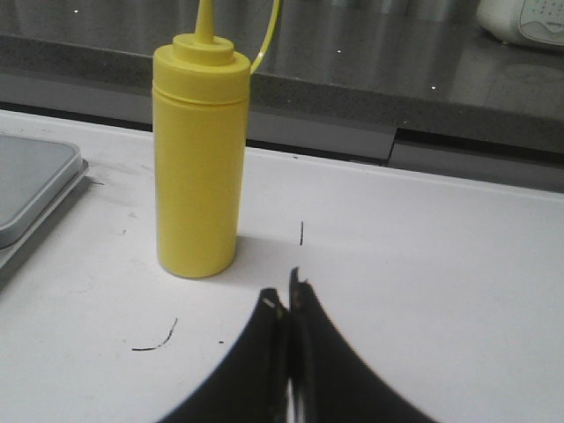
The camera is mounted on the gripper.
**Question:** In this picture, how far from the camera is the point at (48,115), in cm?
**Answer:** 55.1

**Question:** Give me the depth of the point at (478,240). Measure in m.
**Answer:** 0.435

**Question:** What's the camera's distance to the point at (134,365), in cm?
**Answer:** 26.4

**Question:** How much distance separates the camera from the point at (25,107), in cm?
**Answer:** 54.9

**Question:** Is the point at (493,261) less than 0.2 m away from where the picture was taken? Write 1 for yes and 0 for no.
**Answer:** 0

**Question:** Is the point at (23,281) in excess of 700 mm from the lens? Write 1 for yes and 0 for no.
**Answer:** 0

